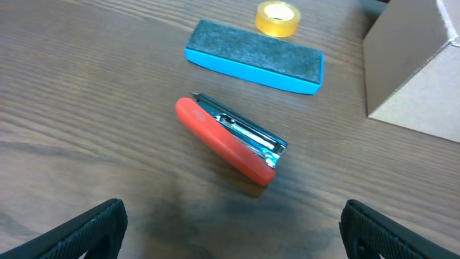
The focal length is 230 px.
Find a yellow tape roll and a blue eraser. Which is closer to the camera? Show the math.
Yellow tape roll: at (278, 15), depth ≈ 30.1 cm
Blue eraser: at (256, 57), depth ≈ 24.0 cm
Compare the depths: 24.0 < 30.1
Answer: blue eraser
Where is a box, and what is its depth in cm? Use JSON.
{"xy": [411, 45], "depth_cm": 20.5}
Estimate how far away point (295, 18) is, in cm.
29.7
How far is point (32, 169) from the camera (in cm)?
18.4
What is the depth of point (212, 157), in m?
0.21
